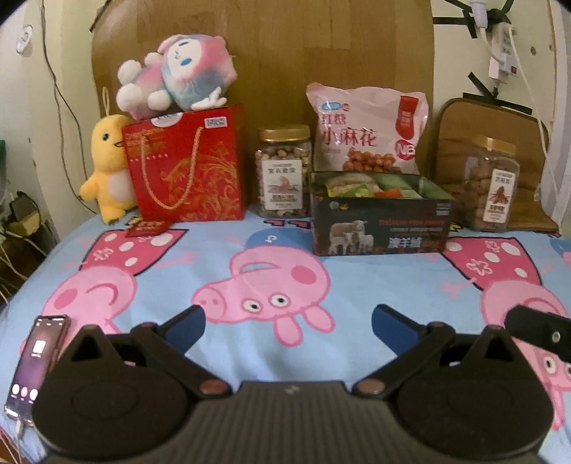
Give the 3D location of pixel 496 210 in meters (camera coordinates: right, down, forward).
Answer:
(0.366, -0.062, 0.369)

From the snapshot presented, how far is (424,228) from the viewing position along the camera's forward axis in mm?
333

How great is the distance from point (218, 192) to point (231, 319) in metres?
0.244

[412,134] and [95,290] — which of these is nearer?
[95,290]

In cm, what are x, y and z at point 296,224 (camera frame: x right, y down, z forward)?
(0.7, -3.4, 43.8)

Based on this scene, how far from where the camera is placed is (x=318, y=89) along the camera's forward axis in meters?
0.427

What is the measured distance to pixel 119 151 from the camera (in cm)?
39.3

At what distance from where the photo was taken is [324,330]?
25.1 centimetres

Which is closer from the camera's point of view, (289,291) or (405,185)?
(289,291)

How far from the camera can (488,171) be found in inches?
13.68

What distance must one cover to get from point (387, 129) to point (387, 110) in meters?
0.040

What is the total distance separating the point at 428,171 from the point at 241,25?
494mm

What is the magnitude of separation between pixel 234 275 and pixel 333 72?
1.334ft

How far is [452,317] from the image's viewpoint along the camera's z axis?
0.249 m

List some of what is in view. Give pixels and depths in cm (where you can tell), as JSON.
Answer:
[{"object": "nut jar", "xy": [284, 171], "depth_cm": 41.6}, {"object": "pink plush", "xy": [178, 80], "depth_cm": 33.5}, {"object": "dark open box", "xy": [380, 228], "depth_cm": 33.4}, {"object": "red gift bag", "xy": [187, 166], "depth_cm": 40.4}, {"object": "phone", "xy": [38, 364]}, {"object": "yellow duck plush", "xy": [109, 168], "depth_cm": 40.7}]

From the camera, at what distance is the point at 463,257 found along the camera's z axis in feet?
1.106

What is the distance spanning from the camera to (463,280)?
29.7cm

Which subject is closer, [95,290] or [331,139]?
[95,290]
